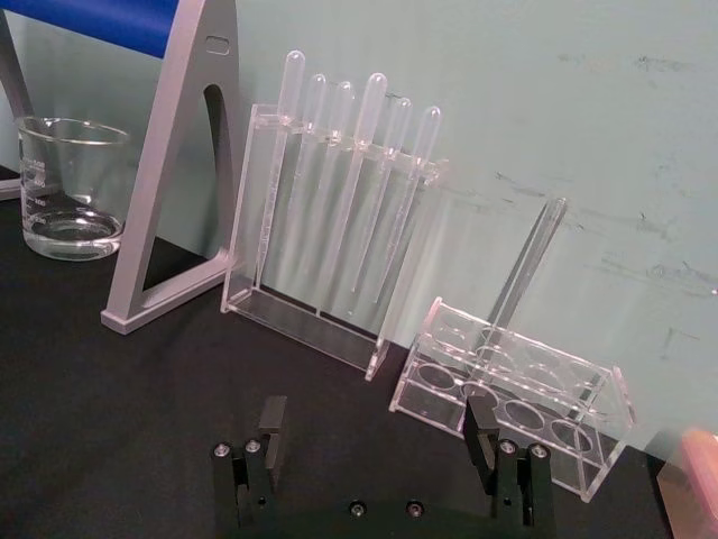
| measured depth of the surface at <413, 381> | 14.5 in. |
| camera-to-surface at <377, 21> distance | 14.0 in. |
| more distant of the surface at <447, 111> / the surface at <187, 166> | The surface at <187, 166>. |
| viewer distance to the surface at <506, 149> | 13.7 in. |
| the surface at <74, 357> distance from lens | 12.2 in. |
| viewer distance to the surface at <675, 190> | 12.3 in. |
